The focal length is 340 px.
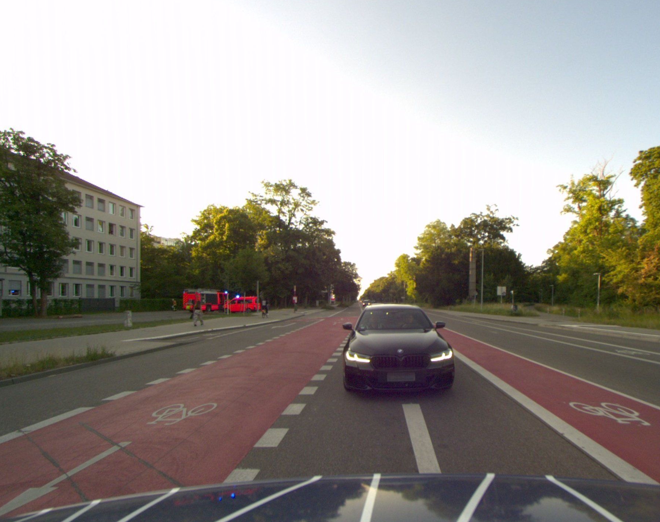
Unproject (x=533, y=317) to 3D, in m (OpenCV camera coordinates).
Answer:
(20.39, 5.48, 30.53)

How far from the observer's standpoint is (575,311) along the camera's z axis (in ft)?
117

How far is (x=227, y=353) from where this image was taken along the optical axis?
1159 cm

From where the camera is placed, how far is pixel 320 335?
15.9m

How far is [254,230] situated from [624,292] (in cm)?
5467

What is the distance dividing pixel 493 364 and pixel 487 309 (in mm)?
35991

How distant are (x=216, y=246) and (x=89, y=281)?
58.6ft

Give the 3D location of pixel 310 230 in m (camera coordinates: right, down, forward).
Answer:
(-2.76, -4.96, 60.11)

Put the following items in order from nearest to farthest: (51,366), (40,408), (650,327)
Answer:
1. (40,408)
2. (51,366)
3. (650,327)

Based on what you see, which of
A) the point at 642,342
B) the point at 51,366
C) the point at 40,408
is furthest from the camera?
the point at 642,342

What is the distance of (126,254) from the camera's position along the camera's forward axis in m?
60.4

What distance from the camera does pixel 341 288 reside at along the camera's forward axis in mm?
77901

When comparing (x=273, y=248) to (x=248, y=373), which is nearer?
(x=248, y=373)

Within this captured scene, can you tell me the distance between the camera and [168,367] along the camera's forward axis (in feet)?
31.2

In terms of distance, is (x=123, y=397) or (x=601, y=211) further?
(x=601, y=211)

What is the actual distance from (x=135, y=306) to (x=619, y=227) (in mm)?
66766

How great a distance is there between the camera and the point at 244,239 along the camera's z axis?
65.7 meters

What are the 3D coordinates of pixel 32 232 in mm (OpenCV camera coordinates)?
(-25620, -2110, 34223)

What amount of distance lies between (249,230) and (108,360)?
53.5 m

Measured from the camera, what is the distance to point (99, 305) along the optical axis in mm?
44408

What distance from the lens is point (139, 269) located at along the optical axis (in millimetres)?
62580

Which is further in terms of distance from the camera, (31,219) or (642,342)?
(31,219)

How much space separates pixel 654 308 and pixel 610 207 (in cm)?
2309
